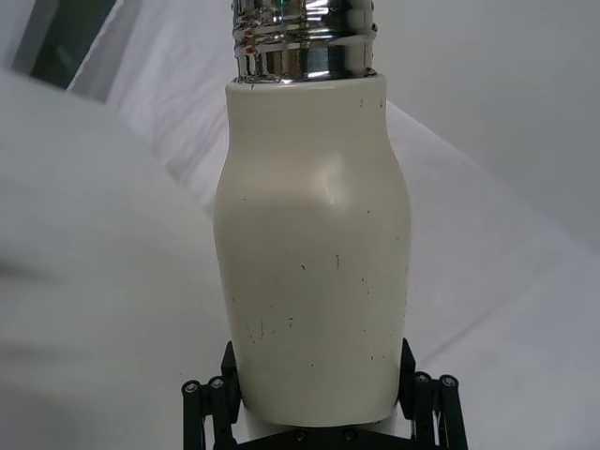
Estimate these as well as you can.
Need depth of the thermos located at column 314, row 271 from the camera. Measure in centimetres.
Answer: 11.1
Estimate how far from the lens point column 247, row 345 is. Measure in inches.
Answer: 5.3
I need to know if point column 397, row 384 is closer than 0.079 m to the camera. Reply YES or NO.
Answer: NO
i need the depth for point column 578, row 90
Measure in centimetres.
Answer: 42.5
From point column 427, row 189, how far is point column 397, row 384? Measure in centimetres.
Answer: 38.4
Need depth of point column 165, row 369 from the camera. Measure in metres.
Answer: 0.315
